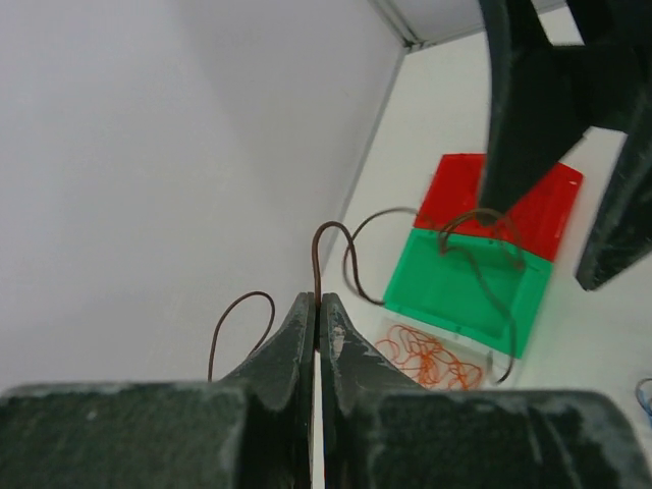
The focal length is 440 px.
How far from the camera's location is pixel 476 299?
1.948ft

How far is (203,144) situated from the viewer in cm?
68.1

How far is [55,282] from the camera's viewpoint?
55.8cm

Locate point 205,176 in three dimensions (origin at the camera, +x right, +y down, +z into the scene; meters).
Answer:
(-0.189, -0.106, 0.687)

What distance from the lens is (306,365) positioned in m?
0.087

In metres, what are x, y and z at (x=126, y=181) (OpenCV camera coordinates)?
(-0.278, -0.087, 0.610)

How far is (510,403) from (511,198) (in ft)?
0.715

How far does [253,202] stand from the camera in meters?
0.747

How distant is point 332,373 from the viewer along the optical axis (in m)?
0.082

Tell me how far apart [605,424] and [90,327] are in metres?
0.658

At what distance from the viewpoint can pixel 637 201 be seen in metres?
0.158

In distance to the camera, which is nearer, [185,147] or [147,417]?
[147,417]

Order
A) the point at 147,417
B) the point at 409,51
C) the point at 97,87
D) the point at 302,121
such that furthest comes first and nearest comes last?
the point at 409,51, the point at 302,121, the point at 97,87, the point at 147,417

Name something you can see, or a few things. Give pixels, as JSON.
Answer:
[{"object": "dark brown cable", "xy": [317, 273]}]

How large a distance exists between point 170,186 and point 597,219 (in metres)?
0.593

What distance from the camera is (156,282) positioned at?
0.645 m

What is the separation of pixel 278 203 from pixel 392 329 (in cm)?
31.9

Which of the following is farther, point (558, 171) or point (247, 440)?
point (558, 171)
